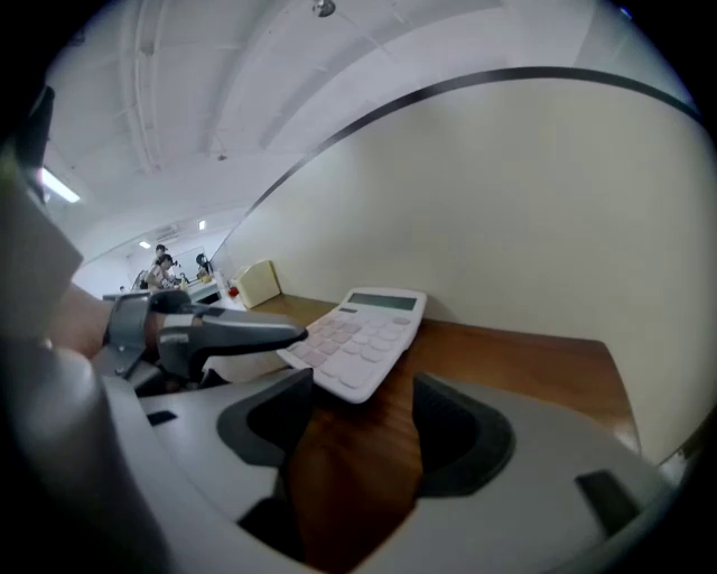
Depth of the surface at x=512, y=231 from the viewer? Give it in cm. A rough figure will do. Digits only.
12
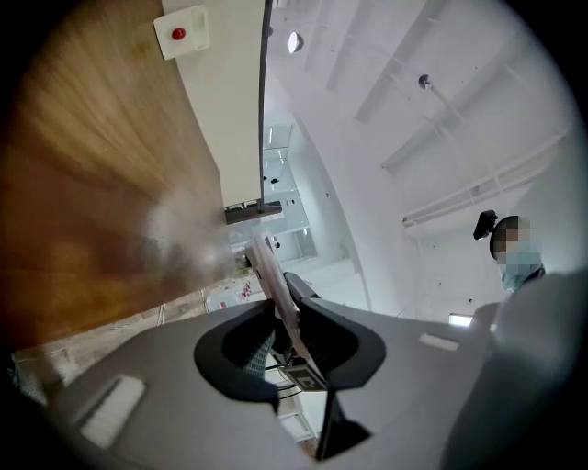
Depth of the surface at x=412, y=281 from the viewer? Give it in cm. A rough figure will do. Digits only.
202
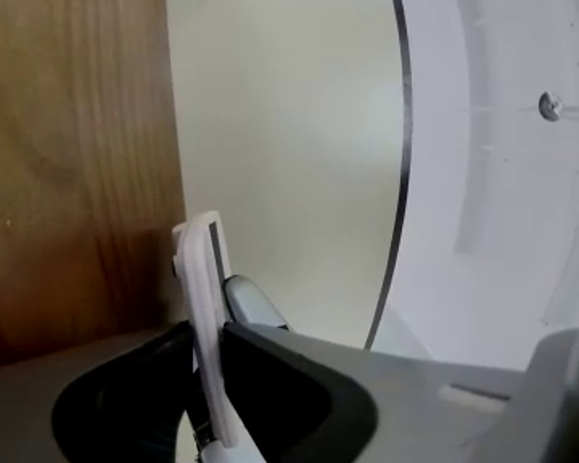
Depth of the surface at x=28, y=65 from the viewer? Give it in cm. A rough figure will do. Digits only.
3
